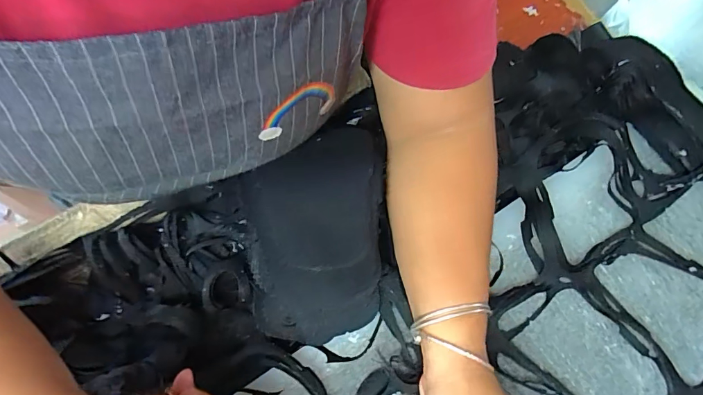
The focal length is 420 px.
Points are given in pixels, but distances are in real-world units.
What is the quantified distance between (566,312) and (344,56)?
29.8cm

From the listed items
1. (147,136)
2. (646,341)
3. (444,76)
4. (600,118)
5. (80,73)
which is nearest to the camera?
(80,73)

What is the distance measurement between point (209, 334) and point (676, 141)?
490mm

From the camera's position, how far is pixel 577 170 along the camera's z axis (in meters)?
0.422

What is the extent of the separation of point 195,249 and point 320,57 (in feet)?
0.678

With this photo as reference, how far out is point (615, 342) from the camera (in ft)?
1.204

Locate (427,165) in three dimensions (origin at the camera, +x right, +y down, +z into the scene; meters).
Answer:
(0.063, -0.027, 0.343)

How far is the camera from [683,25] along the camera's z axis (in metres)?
0.897

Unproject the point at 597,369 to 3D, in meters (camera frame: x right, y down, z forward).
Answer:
(0.212, 0.148, 0.358)

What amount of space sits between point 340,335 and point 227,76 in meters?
0.227

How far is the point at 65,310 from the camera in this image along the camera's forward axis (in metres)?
0.356

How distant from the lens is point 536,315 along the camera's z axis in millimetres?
373

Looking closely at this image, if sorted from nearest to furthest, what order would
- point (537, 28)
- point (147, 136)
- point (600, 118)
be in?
point (147, 136) < point (600, 118) < point (537, 28)

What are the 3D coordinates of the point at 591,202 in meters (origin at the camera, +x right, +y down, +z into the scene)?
(0.240, 0.005, 0.417)

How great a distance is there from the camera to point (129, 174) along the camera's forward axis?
0.885 ft

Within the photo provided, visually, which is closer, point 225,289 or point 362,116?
point 225,289

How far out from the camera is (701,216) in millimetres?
413

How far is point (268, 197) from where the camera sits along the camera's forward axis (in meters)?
0.336

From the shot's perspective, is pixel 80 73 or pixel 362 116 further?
pixel 362 116

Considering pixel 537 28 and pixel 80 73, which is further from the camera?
pixel 537 28

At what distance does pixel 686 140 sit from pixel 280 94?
1.347 ft

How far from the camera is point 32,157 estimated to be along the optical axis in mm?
231

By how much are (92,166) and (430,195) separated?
0.238 meters
